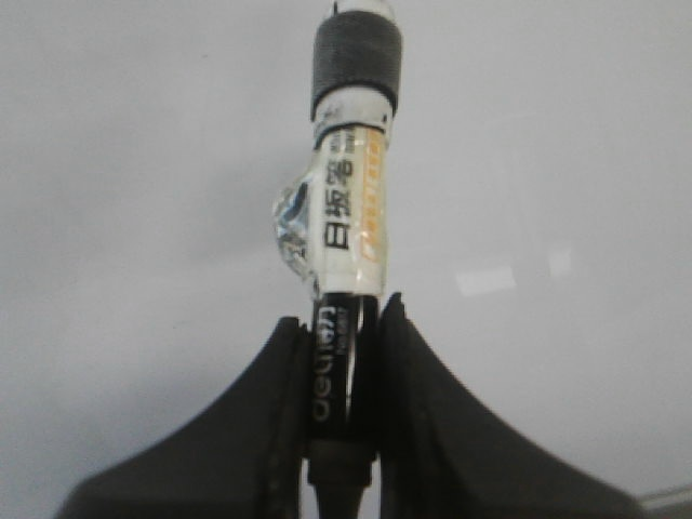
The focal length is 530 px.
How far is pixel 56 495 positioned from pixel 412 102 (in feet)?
1.011

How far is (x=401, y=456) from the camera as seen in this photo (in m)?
0.085

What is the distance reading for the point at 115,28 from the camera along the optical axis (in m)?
0.208

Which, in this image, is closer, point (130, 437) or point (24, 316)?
point (24, 316)

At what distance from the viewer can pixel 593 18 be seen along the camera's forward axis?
9.00 inches

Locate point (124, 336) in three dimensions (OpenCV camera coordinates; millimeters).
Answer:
(-114, 52, 275)

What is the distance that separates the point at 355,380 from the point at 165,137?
0.535ft

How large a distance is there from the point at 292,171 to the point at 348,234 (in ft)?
0.431

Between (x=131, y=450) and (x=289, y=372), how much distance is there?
0.267m

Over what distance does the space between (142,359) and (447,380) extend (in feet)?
0.764

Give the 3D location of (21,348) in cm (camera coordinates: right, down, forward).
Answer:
(-16.5, 5.7, 27.1)

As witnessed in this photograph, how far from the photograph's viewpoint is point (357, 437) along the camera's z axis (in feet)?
0.338

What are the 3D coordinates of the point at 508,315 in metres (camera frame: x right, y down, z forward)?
(0.091, 0.045, 0.299)

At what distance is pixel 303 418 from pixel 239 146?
160 mm

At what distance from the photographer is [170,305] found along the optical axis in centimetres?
26.9

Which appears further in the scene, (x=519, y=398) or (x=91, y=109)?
(x=519, y=398)

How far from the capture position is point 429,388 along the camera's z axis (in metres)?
0.087

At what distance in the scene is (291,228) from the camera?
0.127 m

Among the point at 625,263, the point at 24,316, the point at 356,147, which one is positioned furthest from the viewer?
the point at 625,263

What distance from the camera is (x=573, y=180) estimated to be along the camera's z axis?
264mm

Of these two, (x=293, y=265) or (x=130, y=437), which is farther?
(x=130, y=437)

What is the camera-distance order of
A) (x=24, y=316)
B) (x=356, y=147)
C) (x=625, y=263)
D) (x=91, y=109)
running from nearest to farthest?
1. (x=356, y=147)
2. (x=91, y=109)
3. (x=24, y=316)
4. (x=625, y=263)

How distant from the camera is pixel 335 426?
0.337 feet
